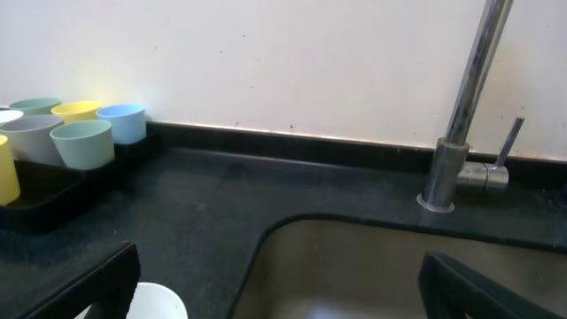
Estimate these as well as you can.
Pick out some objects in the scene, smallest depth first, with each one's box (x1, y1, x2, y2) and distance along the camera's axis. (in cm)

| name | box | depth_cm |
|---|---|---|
| metal faucet | [417, 0, 524, 213] | 35.5 |
| sink basin | [230, 220, 567, 319] | 38.0 |
| light green cup | [50, 120, 114, 170] | 39.1 |
| gray cup | [0, 115, 64, 166] | 40.2 |
| black tray | [0, 132, 161, 234] | 41.0 |
| blue cup | [97, 104, 146, 144] | 46.9 |
| yellow cup | [51, 101, 101, 124] | 50.5 |
| light green cup | [9, 97, 61, 116] | 51.9 |

